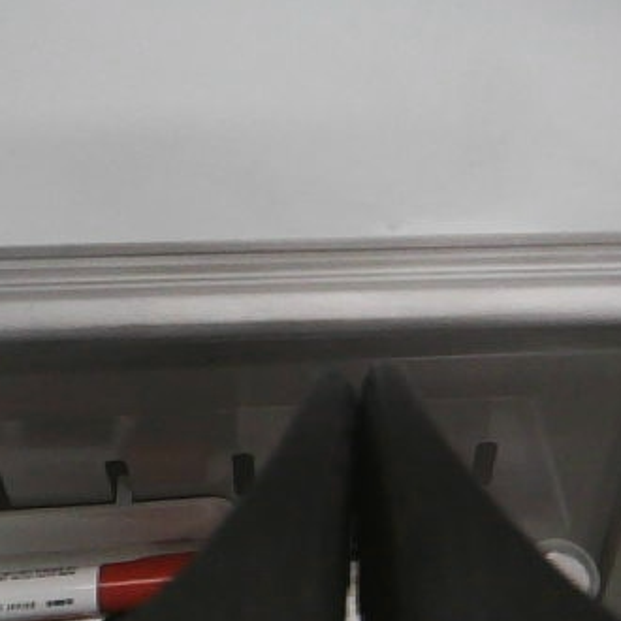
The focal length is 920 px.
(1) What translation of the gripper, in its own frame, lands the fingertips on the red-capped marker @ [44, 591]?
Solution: 10.0 cm to the left, 15.0 cm down and 13.0 cm forward
